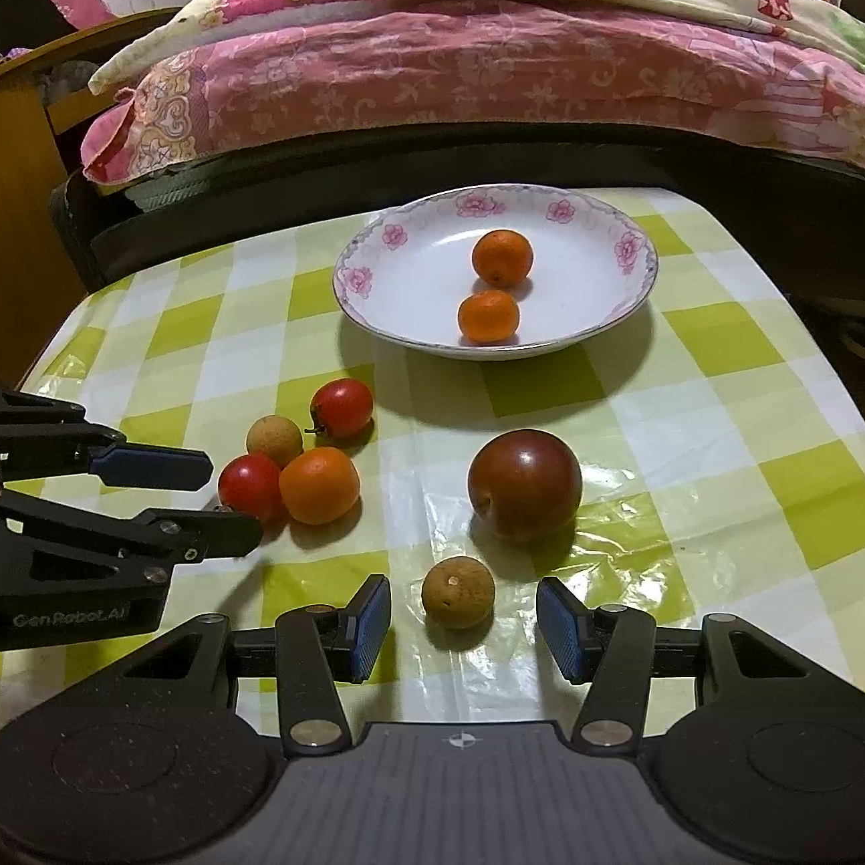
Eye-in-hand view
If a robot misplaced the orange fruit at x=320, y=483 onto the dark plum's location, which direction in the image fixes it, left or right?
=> left
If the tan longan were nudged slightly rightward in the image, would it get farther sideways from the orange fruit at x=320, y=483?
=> yes
